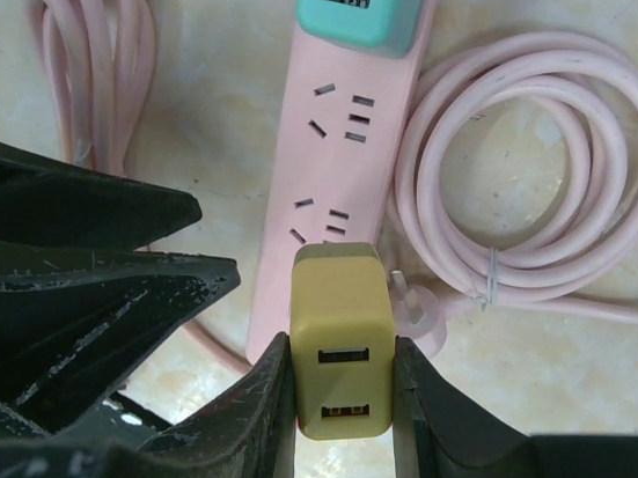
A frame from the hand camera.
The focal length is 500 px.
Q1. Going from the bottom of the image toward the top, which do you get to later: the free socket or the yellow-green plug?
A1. The free socket

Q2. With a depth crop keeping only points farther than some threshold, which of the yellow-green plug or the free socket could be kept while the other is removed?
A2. The free socket

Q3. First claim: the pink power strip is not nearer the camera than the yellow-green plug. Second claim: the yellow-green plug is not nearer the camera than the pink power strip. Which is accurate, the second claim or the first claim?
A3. The first claim

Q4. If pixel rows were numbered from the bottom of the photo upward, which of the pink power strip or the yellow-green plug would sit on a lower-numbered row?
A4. The yellow-green plug

